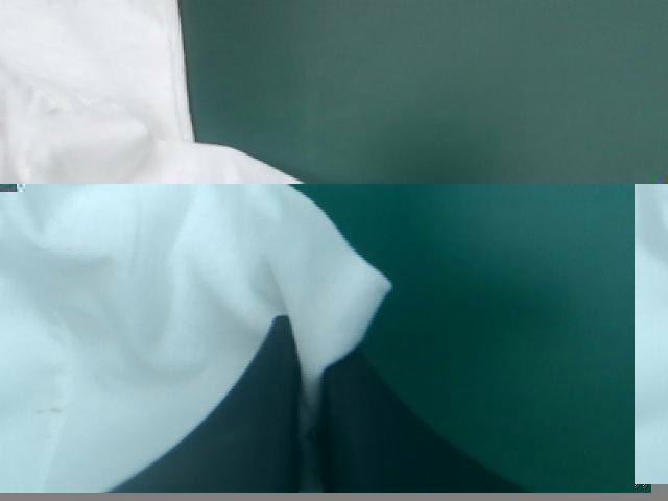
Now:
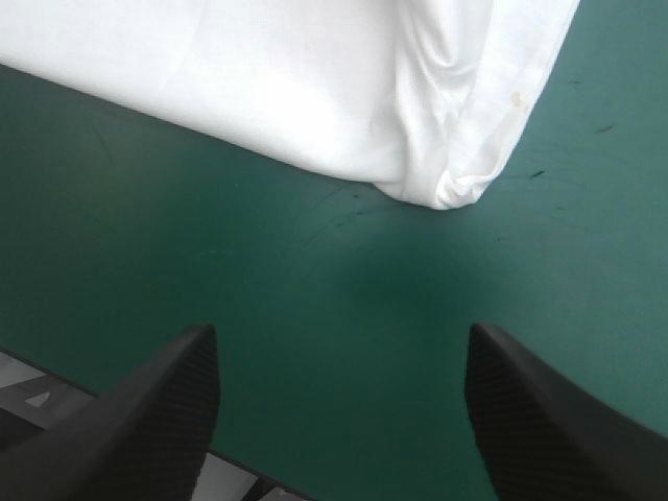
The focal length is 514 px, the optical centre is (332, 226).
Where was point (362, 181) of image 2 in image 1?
out of view
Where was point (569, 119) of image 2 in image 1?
out of view
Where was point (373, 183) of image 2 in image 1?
out of view
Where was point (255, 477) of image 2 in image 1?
out of view
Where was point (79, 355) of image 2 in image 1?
out of view
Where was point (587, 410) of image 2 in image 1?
on the gripper
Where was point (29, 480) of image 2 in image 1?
on the gripper
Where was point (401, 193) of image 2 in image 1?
out of view
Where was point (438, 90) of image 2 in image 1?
out of view
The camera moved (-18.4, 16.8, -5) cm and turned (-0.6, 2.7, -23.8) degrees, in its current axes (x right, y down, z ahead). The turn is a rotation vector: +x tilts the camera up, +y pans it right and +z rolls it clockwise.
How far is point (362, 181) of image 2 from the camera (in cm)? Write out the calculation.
In image 1: out of view, so can't triangulate
Depth by eye: about 23.5 cm
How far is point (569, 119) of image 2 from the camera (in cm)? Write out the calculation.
In image 1: out of view, so can't triangulate
Depth by eye: about 22.5 cm
